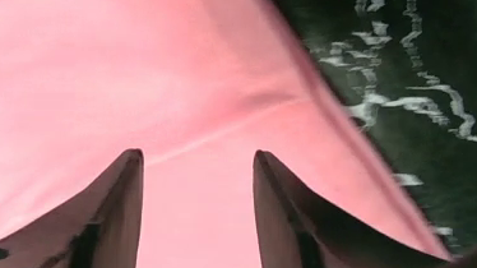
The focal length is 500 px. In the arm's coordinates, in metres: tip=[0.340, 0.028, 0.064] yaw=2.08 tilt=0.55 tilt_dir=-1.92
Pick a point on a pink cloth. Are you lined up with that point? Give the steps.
Pink cloth: pixel (105, 27)
Where the gripper would land: (251, 86)
Offset right in the image ≈ -0.063 m
Offset up in the image ≈ 0.017 m
Image right, in the arm's axes = (cos(yaw), sin(yaw)) = (cos(2.08), sin(2.08)) = (-0.487, 0.873)
Image up, in the arm's axes = (-sin(yaw), cos(yaw)) = (-0.873, -0.487)
Move = offset right * image right + offset up * image up = -0.063 * (-0.487, 0.873) + 0.017 * (-0.873, -0.487) = (0.016, -0.063) m
Goal = tip + move = (0.340, 0.028) + (0.016, -0.063) = (0.356, -0.035) m
Length of the move = sqrt(0.016^2 + (-0.063)^2) = 0.065 m
Lined up (within 0.02 m)? 0.065 >= 0.02, so no
